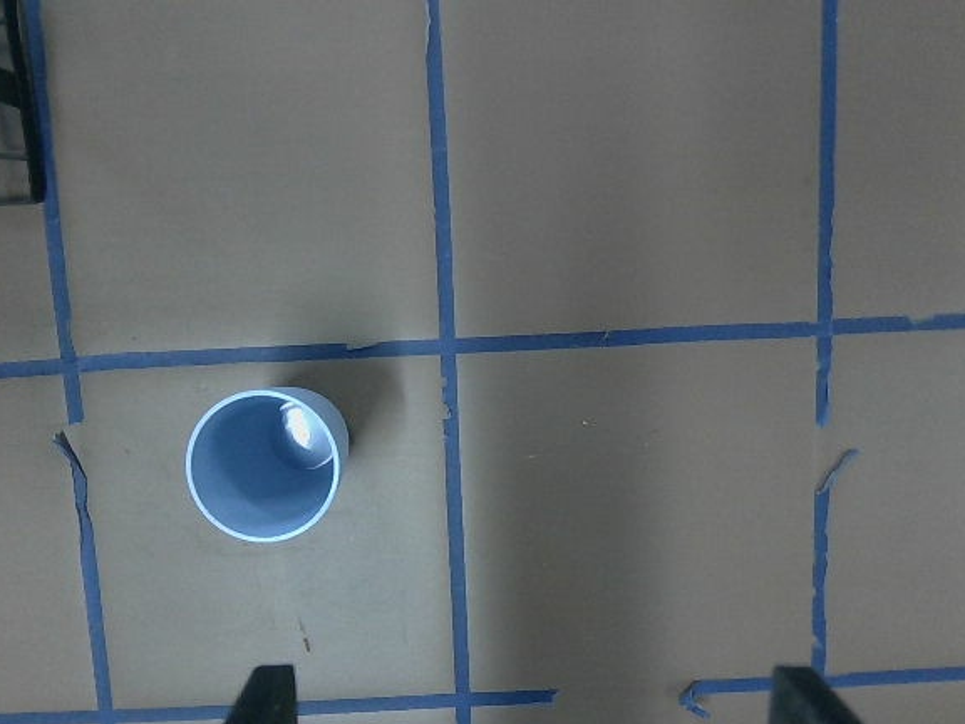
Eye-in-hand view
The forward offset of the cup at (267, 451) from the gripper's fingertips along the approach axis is 33.6 centimetres.
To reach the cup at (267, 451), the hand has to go left.
